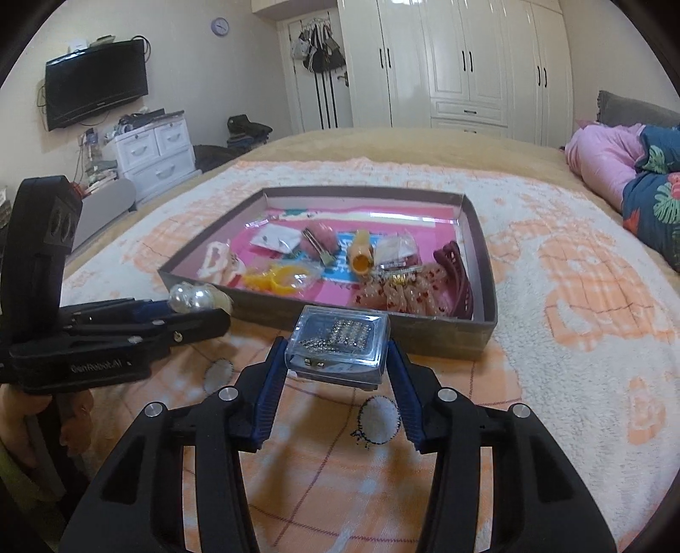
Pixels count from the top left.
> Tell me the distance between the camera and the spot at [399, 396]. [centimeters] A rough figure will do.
9 centimeters
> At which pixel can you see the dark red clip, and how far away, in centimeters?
[455, 275], 19 centimeters
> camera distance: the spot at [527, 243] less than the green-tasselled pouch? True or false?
not in this picture
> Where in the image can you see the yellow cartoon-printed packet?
not visible
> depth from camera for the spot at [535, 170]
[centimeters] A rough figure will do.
57 centimeters
